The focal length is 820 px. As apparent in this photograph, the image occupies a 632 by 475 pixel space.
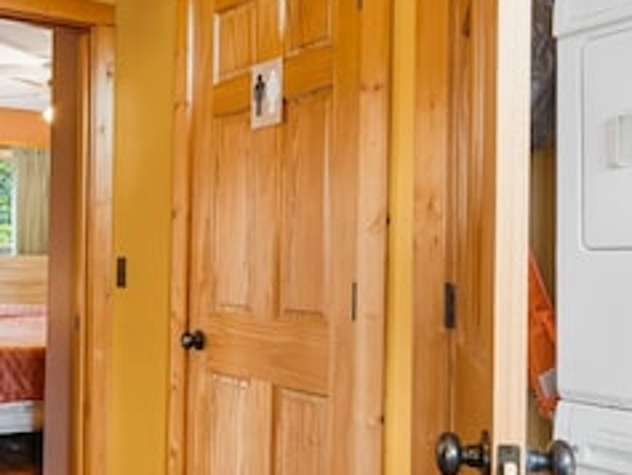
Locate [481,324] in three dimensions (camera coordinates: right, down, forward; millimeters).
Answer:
(220, 123, 1209)

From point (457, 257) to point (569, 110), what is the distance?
401 millimetres

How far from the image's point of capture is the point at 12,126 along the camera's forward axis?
717 cm

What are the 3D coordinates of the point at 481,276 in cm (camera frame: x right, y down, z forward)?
(22, 6, 123)

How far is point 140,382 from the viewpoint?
2.96m

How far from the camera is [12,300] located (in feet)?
22.7

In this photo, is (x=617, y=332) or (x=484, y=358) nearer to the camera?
(x=484, y=358)

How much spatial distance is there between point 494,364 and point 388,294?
1.03 m

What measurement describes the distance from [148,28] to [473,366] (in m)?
2.11

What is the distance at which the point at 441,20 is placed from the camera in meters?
1.92

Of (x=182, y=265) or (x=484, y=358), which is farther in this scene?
(x=182, y=265)

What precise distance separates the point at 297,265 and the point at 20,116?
577cm

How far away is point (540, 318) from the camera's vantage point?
210 cm

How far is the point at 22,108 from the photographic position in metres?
7.22

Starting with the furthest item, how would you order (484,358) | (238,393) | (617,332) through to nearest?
1. (238,393)
2. (617,332)
3. (484,358)

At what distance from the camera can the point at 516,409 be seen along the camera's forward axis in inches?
39.1

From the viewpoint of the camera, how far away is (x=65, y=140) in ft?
11.6

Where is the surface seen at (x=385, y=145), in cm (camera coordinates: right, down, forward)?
(15, -22, 205)

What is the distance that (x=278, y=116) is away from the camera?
235 centimetres

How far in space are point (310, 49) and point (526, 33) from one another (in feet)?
4.30

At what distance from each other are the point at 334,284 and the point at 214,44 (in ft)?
3.16

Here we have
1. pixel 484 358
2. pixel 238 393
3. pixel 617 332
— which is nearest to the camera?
pixel 484 358

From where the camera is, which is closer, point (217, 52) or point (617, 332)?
point (617, 332)
